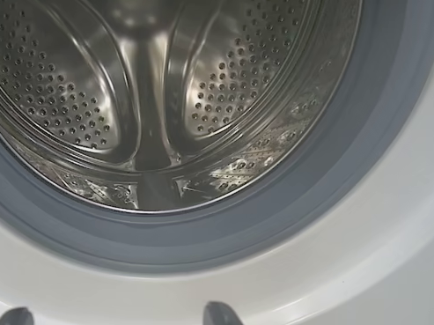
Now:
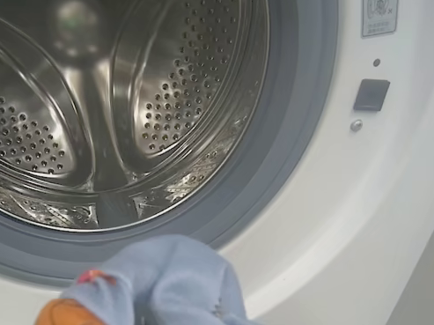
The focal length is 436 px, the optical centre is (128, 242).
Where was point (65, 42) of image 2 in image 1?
[124, 11]
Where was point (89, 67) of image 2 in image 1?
[145, 39]
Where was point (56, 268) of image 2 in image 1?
[100, 247]
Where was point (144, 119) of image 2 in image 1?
[196, 98]
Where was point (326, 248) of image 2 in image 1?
[392, 253]
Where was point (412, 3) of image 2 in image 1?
out of view
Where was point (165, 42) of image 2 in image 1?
[226, 19]
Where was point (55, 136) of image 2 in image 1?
[101, 110]
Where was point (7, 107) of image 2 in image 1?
[56, 75]
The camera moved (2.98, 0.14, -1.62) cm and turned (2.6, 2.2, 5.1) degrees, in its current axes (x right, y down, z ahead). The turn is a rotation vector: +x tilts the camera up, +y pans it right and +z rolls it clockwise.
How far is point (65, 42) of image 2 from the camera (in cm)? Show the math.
In image 1: (124, 11)
Lens distortion: small
Without the rotation = (124, 11) rotated by (-2.6, -2.2, -5.1) degrees = (88, 37)
Disparity in x = 88 − 65 = 23 px
Pixels from centre = 88 − 128 = -40 px
Depth = (focal length × move right − pixels from centre × move ahead) ÷ disparity = (436 × 2.98 − (-40) × (-1.62)) ÷ 23 = (1299.28 − 64.8) ÷ 23 = 1234.48 ÷ 23 = 53.7 cm
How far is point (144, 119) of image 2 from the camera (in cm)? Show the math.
In image 1: (196, 98)
Lens distortion: small
Without the rotation = (196, 98) rotated by (-2.6, -2.2, -5.1) degrees = (166, 116)
Disparity in x = 166 − 144 = 22 px
Pixels from centre = 166 − 128 = 38 px
Depth = (focal length × move right − pixels from centre × move ahead) ÷ disparity = (436 × 2.98 − 38 × (-1.62)) ÷ 22 = (1299.28 − (-61.56)) ÷ 22 = 1360.84 ÷ 22 = 61.9 cm
